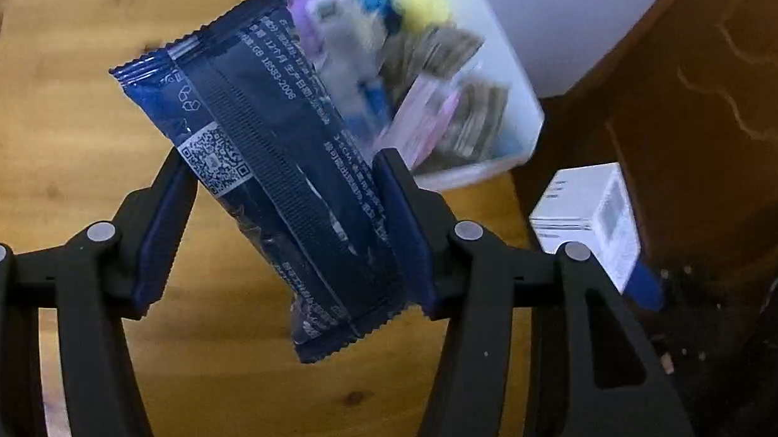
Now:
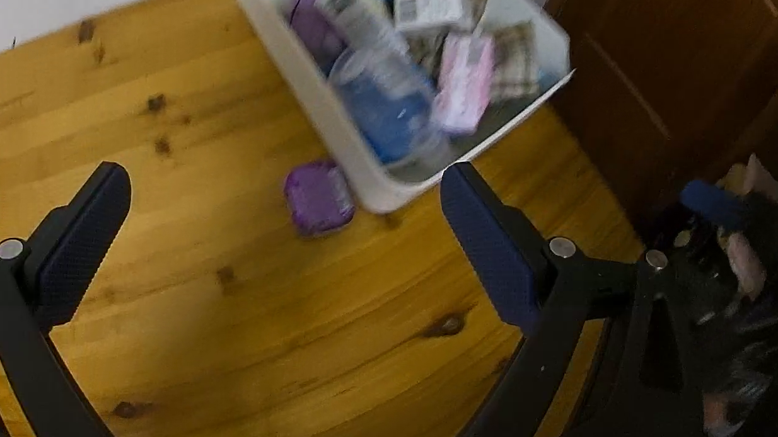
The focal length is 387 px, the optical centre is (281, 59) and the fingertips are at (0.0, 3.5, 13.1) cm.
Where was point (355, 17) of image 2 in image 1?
[337, 27]
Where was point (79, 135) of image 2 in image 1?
[80, 55]
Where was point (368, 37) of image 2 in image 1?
[344, 48]
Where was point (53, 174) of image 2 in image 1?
[48, 83]
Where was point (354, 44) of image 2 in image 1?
[328, 51]
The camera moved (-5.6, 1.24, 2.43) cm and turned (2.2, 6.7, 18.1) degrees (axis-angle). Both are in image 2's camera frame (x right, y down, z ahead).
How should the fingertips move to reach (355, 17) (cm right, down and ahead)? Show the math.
Match in image 1: (337, 27)
Lens distortion: small
Without the rotation = (337, 27) rotated by (-2.2, -6.7, -18.1) degrees = (282, 33)
Parallax in x = 282 - 355 = -73 px
Pixels from centre = 282 - 281 = 1 px
Depth = (focal length * move right - pixels from centre * move ahead) / parallax = (387 * (-5.6) - 1 * 2.43) / (-73) = (-2167.2 - 2.43) / (-73) = -2169.63 / (-73) = 29.7 cm
Right of the camera = (x - centre x) * depth / focal length = (355 - 281) * 29.7 / 387 = 5.7 cm
Down from the camera = (y - centre y) * depth / focal length = (17 - 59) * 29.7 / 387 = -3.2 cm
Offset = (right, down, depth) - fingertips = (5.7, -3.2, 29.7) - (0.0, 3.5, 13.1) = (5.7, -6.7, 16.6) cm
If I closed now, would that point be between the fingertips? no
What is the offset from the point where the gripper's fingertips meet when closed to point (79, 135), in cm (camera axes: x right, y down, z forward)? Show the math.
Match in image 1: (80, 55)
Lens distortion: large, but it mostly cancels out here
Without the rotation = (80, 55) rotated by (-2.2, -6.7, -18.1) degrees = (30, 145)
Parallax in x = 30 - 79 = -49 px
Pixels from centre = 30 - 281 = -251 px
Depth = (focal length * move right - pixels from centre * move ahead) / parallax = (387 * (-5.6) - (-251) * 2.43) / (-49) = (-2167.2 - (-609.93)) / (-49) = -1557.27 / (-49) = 31.8 cm
Right of the camera ~ -18.7 cm
Down from the camera ~ 7.1 cm
Offset = (right, down, depth) - fingertips = (-18.7, 7.1, 31.8) - (0.0, 3.5, 13.1) = (-18.7, 3.6, 18.7) cm
If I closed now, would that point be between the fingertips? no
